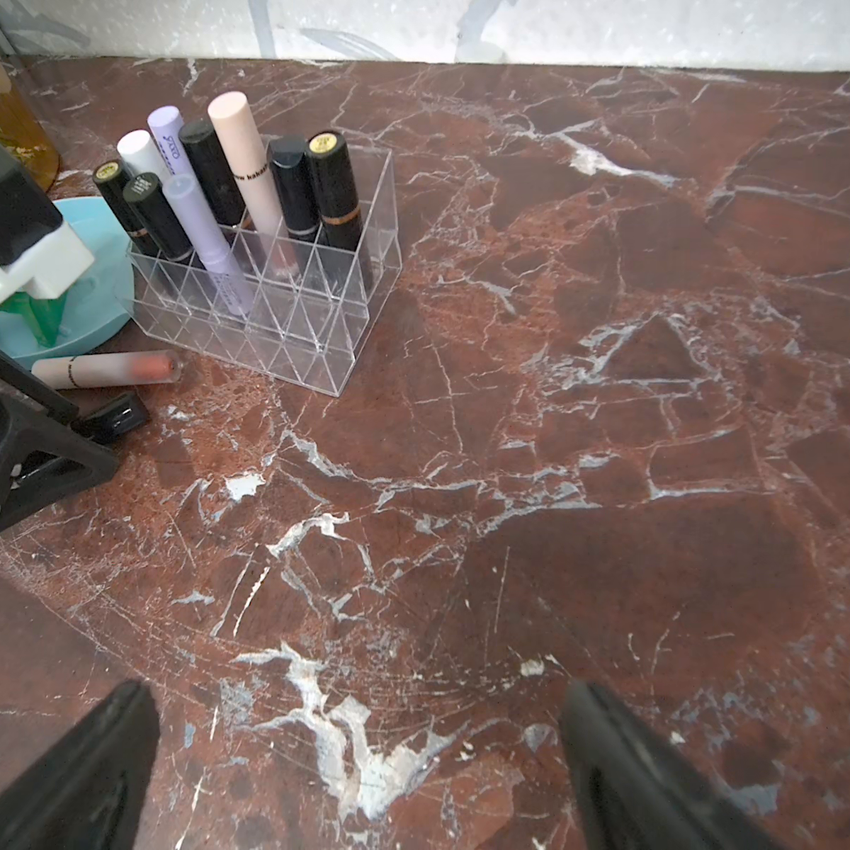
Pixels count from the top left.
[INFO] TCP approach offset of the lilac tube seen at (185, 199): 19 cm.
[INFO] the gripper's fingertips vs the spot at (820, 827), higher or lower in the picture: Higher.
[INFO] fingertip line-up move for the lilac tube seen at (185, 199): Left by 8 cm; up by 8 cm.
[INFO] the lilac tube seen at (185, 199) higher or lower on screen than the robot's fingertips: Higher.
